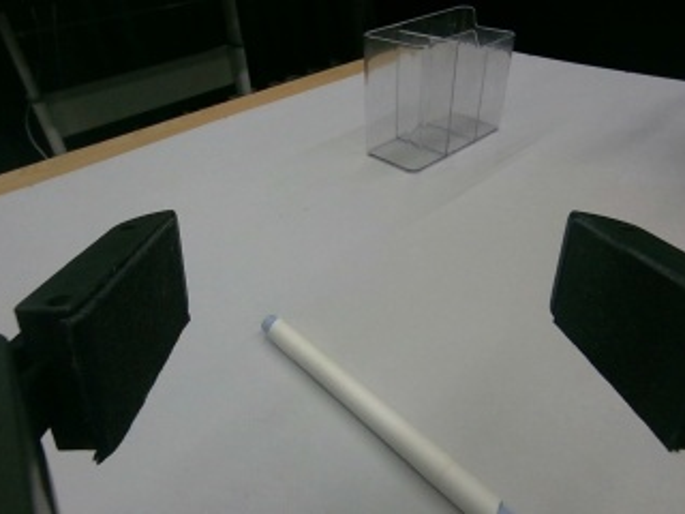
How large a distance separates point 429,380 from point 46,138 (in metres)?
1.814

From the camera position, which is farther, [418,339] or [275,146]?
[275,146]

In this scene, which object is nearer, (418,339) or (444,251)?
(418,339)

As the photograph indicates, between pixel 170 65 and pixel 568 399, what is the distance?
1887mm

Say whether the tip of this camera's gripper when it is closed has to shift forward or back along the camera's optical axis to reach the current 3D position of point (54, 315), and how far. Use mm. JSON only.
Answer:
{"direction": "back", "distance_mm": 48}

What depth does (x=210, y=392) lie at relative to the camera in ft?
0.757

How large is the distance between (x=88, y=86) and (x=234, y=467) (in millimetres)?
1762

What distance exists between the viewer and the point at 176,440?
0.211m

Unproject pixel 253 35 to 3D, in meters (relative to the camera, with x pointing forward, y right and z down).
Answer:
(2.383, -0.459, -1.143)

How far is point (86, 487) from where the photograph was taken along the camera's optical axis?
0.643 feet

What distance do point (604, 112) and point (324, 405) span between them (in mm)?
432

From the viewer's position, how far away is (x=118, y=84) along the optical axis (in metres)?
1.653

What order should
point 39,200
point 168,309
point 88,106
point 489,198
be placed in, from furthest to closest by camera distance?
point 88,106
point 39,200
point 489,198
point 168,309

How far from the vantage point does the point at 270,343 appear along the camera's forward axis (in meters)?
0.255

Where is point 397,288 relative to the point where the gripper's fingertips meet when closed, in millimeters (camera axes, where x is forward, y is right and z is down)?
(172, 25, 17)

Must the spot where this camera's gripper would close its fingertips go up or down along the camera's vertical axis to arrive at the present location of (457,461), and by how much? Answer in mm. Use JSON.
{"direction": "down", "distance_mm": 85}

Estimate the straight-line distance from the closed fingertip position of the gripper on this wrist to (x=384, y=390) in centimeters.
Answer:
13.2

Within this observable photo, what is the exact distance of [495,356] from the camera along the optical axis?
0.784 ft

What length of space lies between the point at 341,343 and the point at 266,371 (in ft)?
0.139

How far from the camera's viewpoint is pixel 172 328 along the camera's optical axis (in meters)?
0.095

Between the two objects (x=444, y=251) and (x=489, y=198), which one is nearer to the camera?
(x=444, y=251)

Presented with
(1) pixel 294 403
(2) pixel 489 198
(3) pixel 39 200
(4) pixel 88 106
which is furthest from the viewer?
(4) pixel 88 106

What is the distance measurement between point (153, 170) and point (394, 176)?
22.6 cm

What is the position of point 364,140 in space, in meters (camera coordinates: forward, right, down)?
(0.455, 0.022, -0.114)

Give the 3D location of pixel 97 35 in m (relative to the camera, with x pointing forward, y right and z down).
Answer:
(1.654, -0.886, -0.800)

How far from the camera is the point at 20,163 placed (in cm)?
162.4

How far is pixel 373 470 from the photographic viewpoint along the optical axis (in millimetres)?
196
